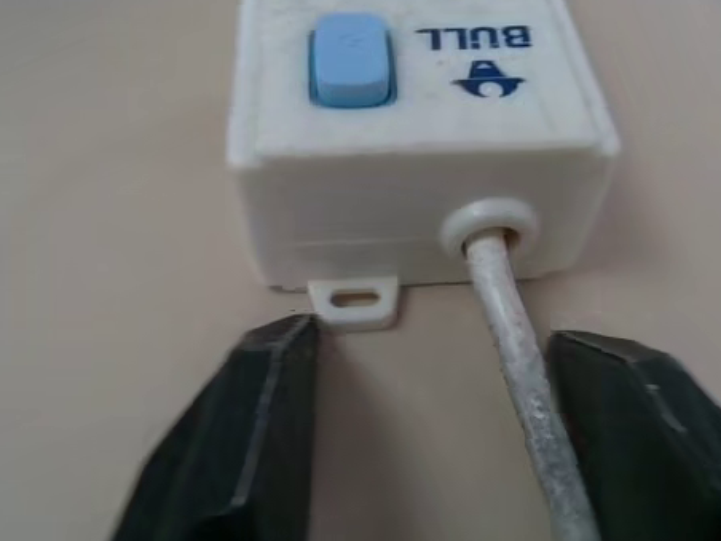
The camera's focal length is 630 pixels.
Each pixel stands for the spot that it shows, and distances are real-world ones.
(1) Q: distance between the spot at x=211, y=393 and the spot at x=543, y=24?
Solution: Close to 8.3 cm.
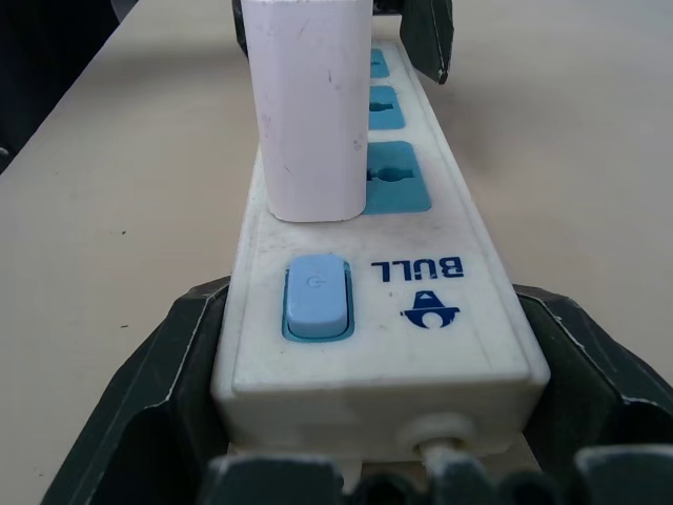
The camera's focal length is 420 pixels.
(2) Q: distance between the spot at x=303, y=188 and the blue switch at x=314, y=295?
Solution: Close to 2.5 cm.
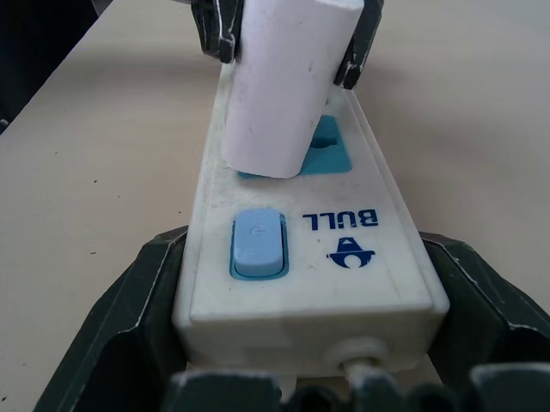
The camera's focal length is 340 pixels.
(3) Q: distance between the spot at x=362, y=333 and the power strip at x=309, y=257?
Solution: Close to 1.9 cm.
